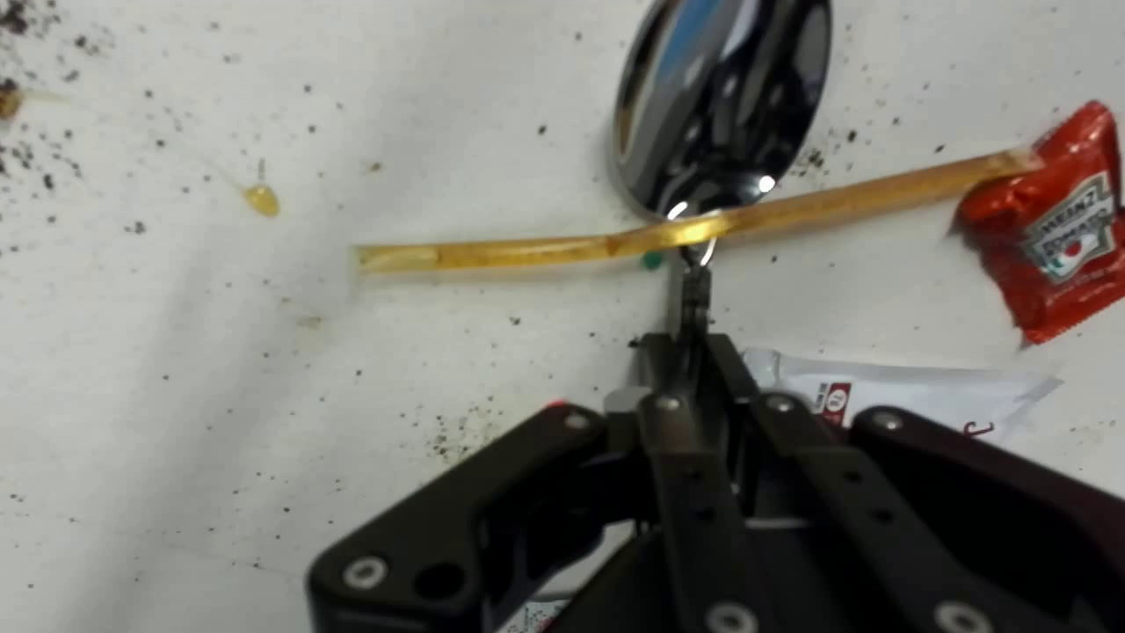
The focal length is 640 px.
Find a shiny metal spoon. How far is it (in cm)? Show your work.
Position in the image: (726, 111)
Edges: (613, 110), (816, 110)
Span in the image = 816 - 613 = 203 px
Actual span ≈ 4.3 cm
Depth = focal length × actual span / span in the image = 640 × 4.3 / 203 = 13.6 cm
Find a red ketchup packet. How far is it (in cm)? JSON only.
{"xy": [1076, 233], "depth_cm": 17.1}
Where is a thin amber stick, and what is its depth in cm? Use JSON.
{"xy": [527, 252], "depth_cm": 14.9}
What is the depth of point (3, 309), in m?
0.13
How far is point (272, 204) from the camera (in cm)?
13.3
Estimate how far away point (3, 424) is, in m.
0.14
